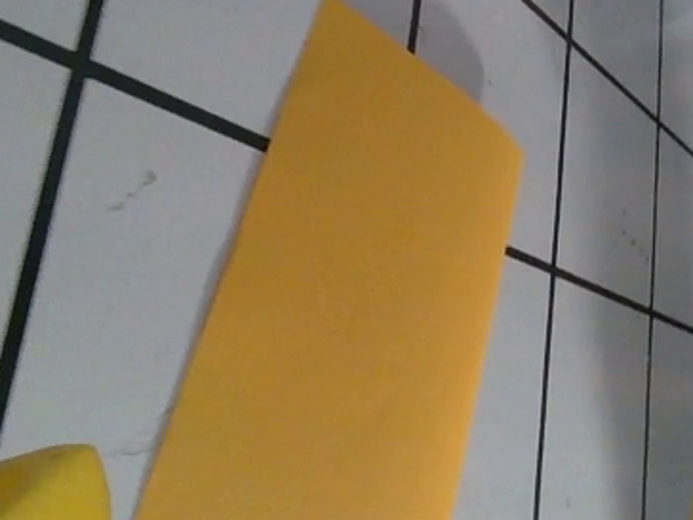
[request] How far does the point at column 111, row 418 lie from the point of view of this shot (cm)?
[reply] 15.7 cm
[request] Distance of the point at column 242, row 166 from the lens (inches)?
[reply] 7.2 in
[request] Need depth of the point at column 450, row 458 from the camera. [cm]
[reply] 23.9 cm
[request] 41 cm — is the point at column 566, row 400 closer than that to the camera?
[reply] yes
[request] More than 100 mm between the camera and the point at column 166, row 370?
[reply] yes
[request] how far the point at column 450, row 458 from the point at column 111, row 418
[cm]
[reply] 11.9 cm
